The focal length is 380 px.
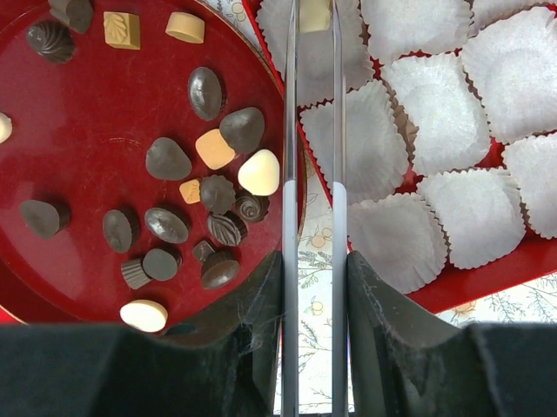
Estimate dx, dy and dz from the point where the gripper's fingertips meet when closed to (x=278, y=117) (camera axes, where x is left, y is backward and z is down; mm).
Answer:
(14, -134, -88)

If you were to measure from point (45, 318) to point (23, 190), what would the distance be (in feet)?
0.371

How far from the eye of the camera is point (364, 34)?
0.256m

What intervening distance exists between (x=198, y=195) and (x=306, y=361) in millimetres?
180

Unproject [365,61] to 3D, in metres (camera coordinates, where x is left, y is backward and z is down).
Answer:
(-0.062, -0.262, -0.104)

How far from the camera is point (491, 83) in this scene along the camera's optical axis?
0.263 metres

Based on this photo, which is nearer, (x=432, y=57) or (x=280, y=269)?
(x=280, y=269)

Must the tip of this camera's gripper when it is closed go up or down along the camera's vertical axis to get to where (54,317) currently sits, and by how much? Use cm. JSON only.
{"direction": "down", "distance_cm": 7.8}

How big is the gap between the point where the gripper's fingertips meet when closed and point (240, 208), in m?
0.154

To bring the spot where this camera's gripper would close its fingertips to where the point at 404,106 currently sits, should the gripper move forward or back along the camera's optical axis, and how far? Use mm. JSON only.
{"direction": "forward", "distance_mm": 112}

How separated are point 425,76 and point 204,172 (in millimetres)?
183

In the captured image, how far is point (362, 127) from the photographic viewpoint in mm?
276

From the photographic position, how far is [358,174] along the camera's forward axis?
0.285m

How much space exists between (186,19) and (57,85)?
0.122 m

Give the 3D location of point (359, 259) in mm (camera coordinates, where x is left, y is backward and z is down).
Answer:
(-28, -127, 17)

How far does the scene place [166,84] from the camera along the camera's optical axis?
0.299 meters

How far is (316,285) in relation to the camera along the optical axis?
326mm

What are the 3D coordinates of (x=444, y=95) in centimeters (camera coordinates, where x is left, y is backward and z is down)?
(-12.2, -26.5, -8.3)

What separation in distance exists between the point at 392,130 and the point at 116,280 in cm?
26.7

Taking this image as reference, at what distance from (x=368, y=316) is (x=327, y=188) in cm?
18.9

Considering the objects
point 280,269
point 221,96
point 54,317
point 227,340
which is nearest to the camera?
point 227,340

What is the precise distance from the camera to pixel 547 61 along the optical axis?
0.826ft

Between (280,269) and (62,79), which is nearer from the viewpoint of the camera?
(280,269)

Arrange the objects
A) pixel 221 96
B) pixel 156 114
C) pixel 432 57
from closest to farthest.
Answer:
pixel 432 57
pixel 221 96
pixel 156 114

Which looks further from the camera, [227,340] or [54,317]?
[54,317]

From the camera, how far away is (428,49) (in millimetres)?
250

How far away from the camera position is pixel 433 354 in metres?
0.040
